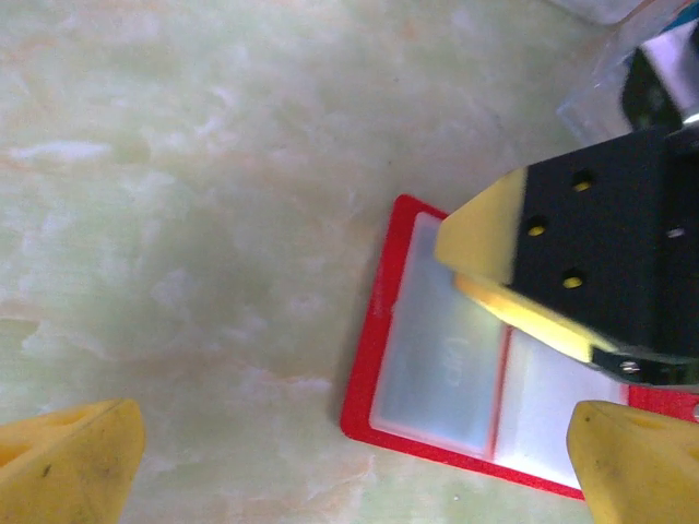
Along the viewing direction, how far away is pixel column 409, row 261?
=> From where the picture was taken, pixel column 409, row 261 is about 0.196 meters away.
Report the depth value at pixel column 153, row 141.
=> Relative to the camera, pixel column 153, row 141 sits at a depth of 0.166 meters.
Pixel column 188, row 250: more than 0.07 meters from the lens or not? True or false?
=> true
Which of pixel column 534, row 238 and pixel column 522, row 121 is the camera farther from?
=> When pixel column 534, row 238 and pixel column 522, row 121 are compared by camera distance, the farther is pixel column 522, row 121.
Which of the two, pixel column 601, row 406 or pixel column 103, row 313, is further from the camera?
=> Of pixel column 601, row 406 and pixel column 103, row 313, the one farther from the camera is pixel column 103, row 313.
